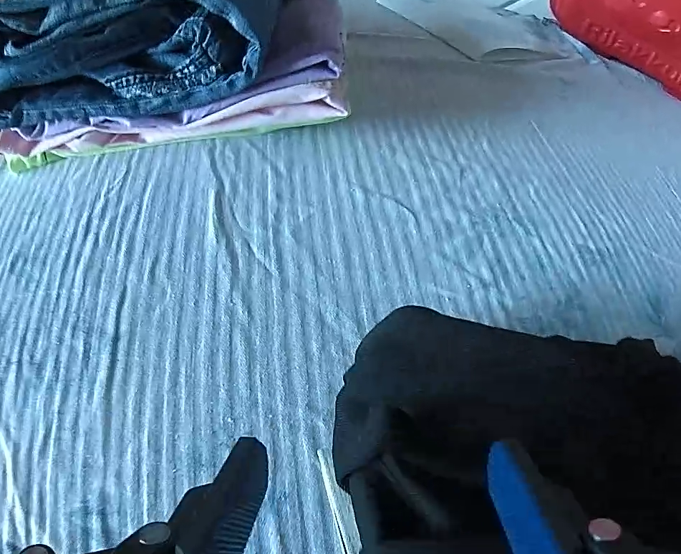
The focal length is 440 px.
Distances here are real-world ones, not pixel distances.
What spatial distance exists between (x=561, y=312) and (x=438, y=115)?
183 millimetres

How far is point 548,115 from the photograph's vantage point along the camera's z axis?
0.351m

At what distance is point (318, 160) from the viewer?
11.07 inches

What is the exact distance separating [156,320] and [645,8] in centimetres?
62.3

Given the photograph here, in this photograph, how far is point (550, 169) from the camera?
301 mm

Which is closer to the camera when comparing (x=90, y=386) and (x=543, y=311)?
(x=90, y=386)

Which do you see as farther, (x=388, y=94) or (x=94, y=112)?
(x=388, y=94)

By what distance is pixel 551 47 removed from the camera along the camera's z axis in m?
0.459

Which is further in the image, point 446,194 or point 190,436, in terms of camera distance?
point 446,194

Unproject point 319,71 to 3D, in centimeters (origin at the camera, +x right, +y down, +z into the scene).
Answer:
(-1.4, -12.1, 24.1)

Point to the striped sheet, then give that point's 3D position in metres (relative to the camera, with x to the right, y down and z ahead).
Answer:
[235,274], at (-0.054, -0.002, 0.224)

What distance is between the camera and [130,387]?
185 millimetres

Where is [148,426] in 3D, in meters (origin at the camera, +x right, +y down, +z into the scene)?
(-0.086, 0.063, 0.175)

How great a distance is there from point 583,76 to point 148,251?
1.602ft

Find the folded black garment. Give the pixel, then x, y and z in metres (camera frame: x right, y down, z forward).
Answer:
(523, 418), at (0.066, 0.051, 0.145)

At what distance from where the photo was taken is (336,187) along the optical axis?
0.876ft

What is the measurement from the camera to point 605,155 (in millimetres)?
327

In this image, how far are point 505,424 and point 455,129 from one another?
0.793ft

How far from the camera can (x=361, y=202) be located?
26.1 cm
